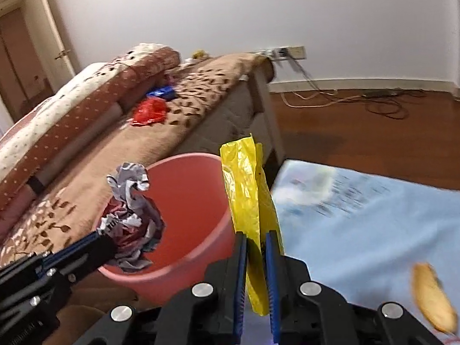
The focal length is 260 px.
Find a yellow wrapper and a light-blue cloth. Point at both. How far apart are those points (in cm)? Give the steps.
Yellow wrapper: pixel (250, 200), depth ≈ 12.9 cm
Light-blue cloth: pixel (360, 230), depth ≈ 25.7 cm
Difference across the image ≈ 12.0 cm
Depth difference = 25.7 − 12.9 = 12.8 cm
Total distance = √(difference across the image² + depth difference²) = √(12.0² + 12.8²) = 17.5 cm
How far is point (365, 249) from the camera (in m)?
0.238
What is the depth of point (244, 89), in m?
0.873
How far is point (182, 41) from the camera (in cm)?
178.9
